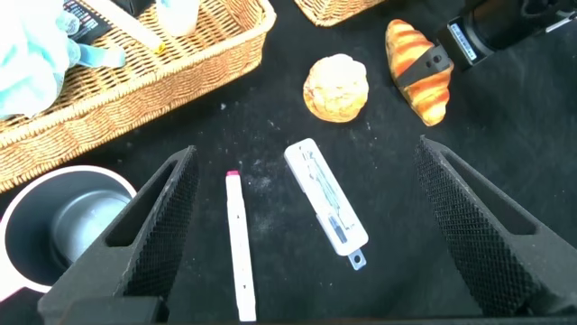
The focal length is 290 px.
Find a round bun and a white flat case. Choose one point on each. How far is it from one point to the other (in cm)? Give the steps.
Round bun: pixel (335, 88), depth: about 31.3 cm
White flat case: pixel (326, 194), depth: about 30.5 cm
Offset in the image plane: about 11.3 cm
Depth offset = 31.3 - 30.5 = 0.8 cm
Total distance = sqrt(offset in the image plane^2 + depth offset^2) = sqrt(11.3^2 + 0.8^2) = 11.3 cm
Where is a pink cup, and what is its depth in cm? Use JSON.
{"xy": [63, 221], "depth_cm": 24.5}
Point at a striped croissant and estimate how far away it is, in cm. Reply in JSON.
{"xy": [433, 92], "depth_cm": 36.8}
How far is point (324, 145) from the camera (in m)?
0.338
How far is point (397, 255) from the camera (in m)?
0.315
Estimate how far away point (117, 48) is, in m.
0.300
